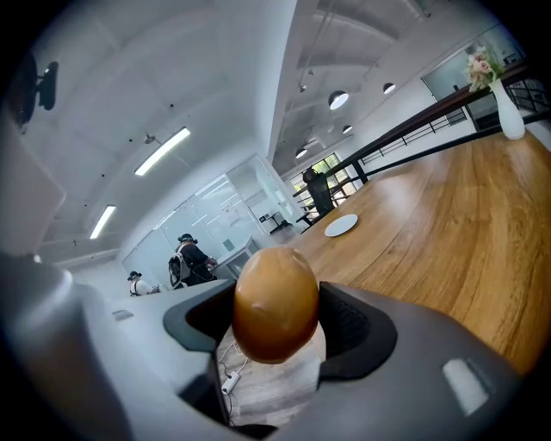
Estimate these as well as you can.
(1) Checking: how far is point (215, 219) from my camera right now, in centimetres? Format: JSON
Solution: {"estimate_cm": 293.9}
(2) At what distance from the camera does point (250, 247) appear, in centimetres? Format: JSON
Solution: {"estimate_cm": 302.9}
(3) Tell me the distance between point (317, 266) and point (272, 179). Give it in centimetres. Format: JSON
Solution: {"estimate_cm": 302.9}
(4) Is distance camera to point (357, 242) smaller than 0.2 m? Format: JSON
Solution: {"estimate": false}
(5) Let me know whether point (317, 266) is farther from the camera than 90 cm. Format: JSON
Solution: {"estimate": false}
